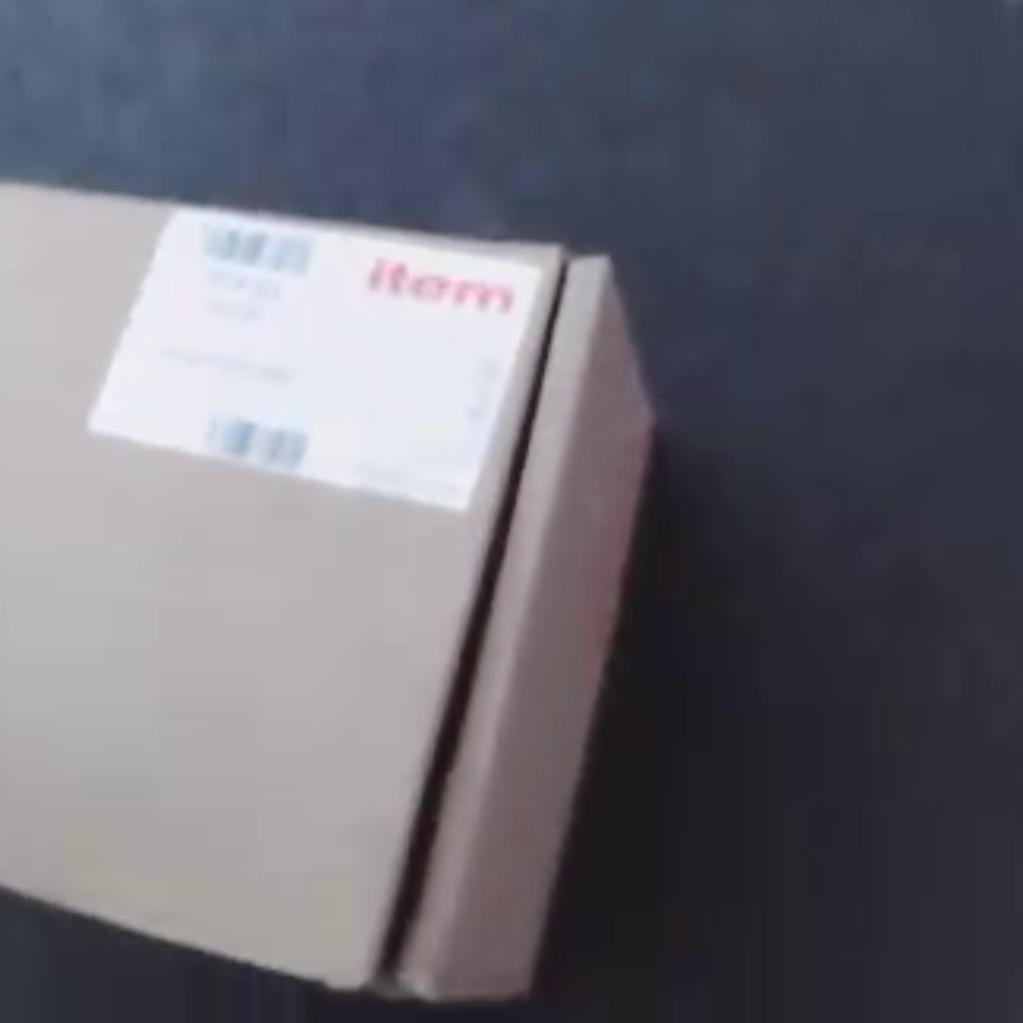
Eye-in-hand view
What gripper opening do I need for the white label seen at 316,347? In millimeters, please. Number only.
44
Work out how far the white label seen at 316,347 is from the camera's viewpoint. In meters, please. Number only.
0.293
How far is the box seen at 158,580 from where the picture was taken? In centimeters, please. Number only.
28.3
